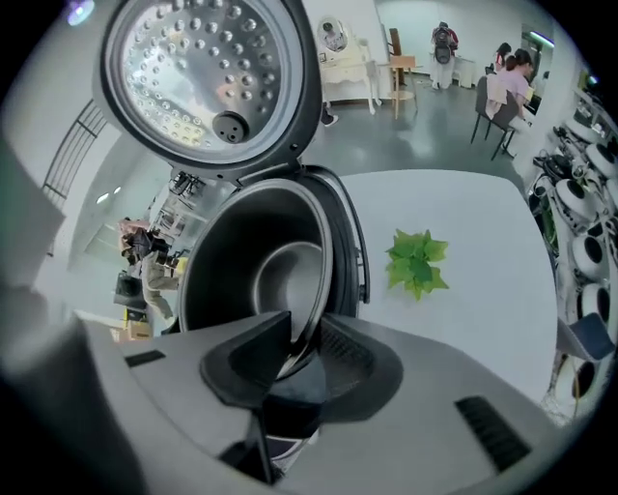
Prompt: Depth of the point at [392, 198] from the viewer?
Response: 30.9 centimeters

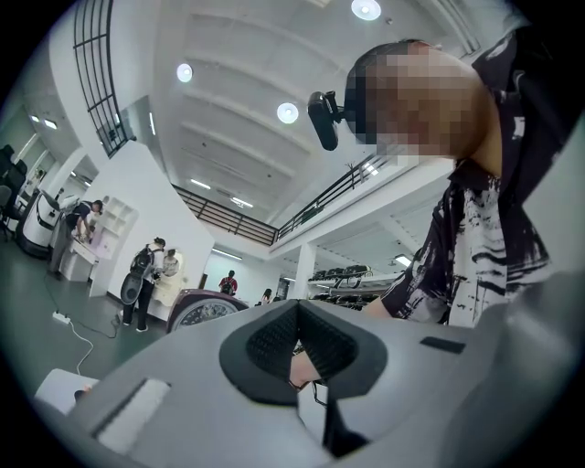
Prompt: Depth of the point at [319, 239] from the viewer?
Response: 254.9 centimeters

